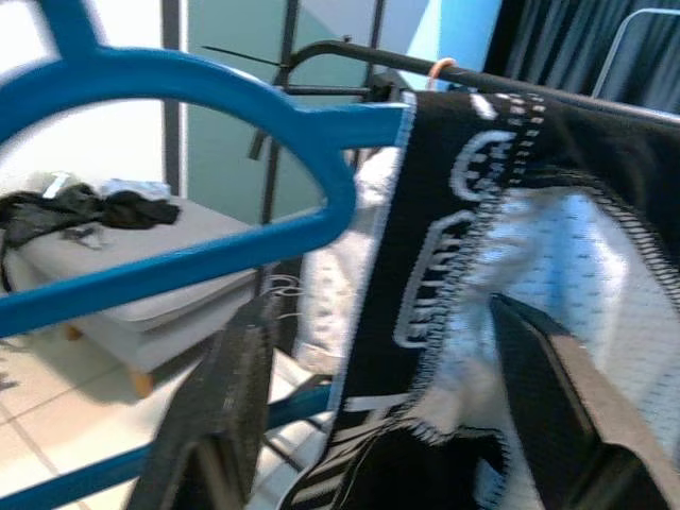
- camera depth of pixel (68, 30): 10.6cm
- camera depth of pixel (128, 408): 91.4cm
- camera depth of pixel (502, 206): 10.7cm
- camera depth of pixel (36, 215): 87.8cm
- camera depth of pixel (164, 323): 83.8cm
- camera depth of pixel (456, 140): 9.9cm
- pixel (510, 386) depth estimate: 9.4cm
